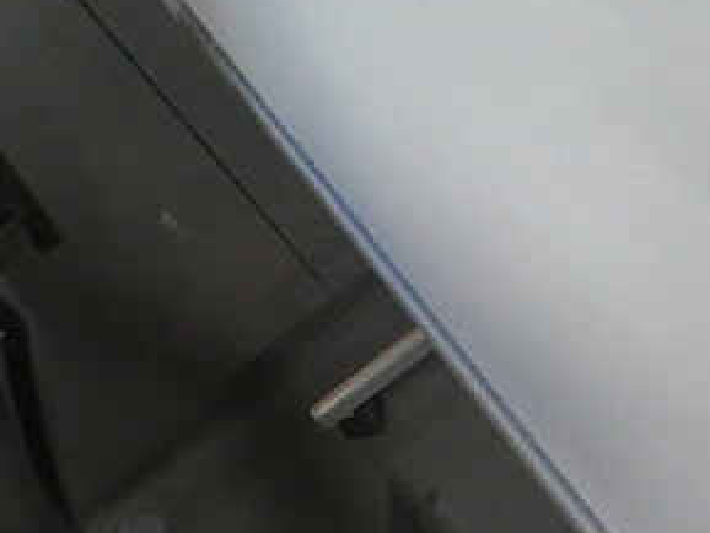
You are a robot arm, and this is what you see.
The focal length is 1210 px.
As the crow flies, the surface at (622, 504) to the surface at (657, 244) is 12.5 centimetres.
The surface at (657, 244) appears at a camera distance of 42.9 centimetres.
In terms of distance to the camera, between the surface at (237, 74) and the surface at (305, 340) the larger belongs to the surface at (305, 340).
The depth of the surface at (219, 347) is 126.8 centimetres.
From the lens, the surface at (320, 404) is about 132.3 centimetres away.
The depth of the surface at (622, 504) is 49.8 centimetres.
